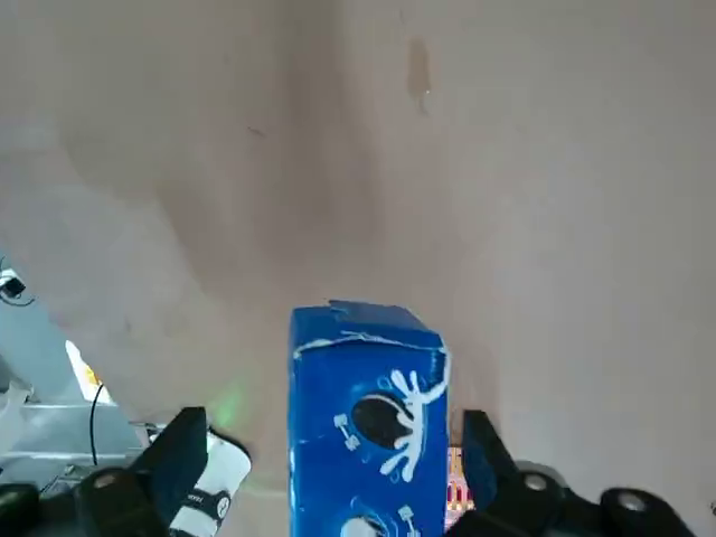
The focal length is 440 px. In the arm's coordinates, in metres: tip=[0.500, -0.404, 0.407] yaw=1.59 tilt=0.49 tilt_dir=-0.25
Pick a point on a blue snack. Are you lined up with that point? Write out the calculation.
Blue snack: pixel (367, 420)
Spot straight below the gripper: (336, 415)
Offset right in the picture ≈ 0.011 m
Offset up in the picture ≈ 0.005 m
Picture right, in the arm's axes = (cos(yaw), sin(yaw)) = (cos(1.59), sin(1.59)) = (-0.019, 1.000)
Picture up, in the arm's axes = (-sin(yaw), cos(yaw)) = (-1.000, -0.019)
Move = offset right × picture right + offset up × picture up = 0.011 × (-0.019, 1.000) + 0.005 × (-1.000, -0.019) = (-0.005, 0.011) m
Target = tip + move = (0.500, -0.404) + (-0.005, 0.011) = (0.495, -0.393) m
Distance to move = √((-0.005)² + 0.011²) = 0.012 m
Lined up (within 0.02 m)? 0.012 < 0.02, so yes
